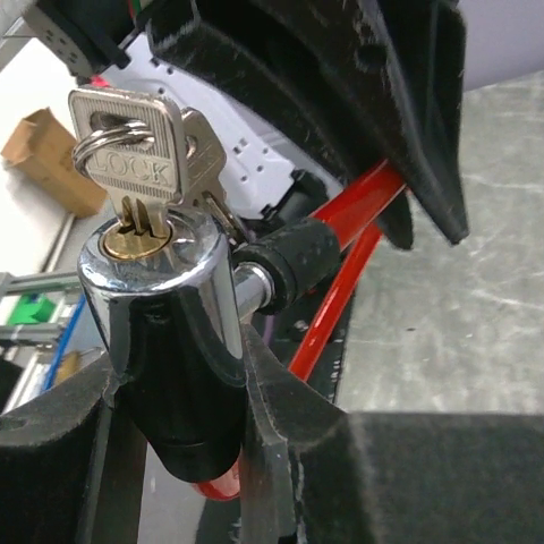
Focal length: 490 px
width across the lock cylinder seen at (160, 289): 2.5 centimeters
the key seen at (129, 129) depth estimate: 7.8 centimeters
